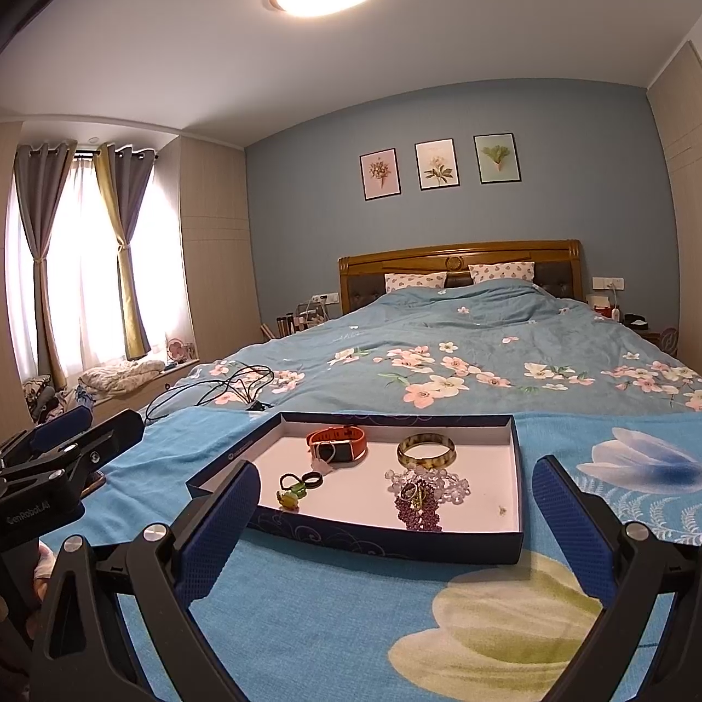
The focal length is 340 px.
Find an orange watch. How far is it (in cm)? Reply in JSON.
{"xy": [342, 443], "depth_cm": 34.7}
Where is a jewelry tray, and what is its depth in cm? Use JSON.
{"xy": [351, 512], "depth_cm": 27.2}
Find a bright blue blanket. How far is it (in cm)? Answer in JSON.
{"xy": [303, 621], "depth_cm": 16.3}
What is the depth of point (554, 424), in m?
0.36
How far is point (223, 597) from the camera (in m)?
0.17
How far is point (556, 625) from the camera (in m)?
0.14
